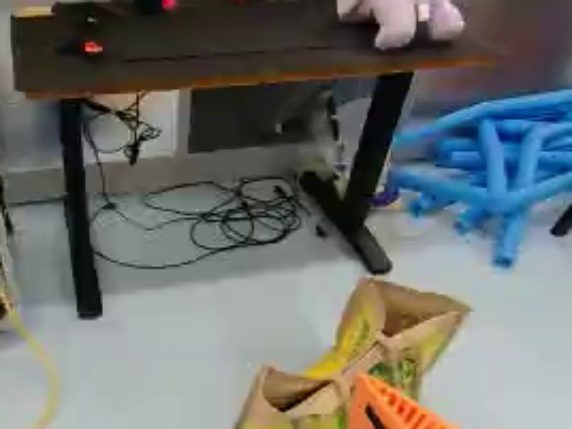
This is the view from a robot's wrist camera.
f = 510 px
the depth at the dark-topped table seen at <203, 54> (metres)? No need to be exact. About 1.1 m
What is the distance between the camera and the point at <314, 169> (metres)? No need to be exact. About 2.0 m
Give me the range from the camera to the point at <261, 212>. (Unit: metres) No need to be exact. About 1.8 m
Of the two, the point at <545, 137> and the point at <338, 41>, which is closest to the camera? The point at <338, 41>
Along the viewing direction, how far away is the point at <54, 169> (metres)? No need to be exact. About 1.6 m
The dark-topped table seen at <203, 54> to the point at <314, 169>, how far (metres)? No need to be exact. About 0.9 m
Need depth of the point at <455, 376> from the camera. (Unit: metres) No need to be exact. About 1.3 m
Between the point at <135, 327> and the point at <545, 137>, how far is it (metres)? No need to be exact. About 1.7 m
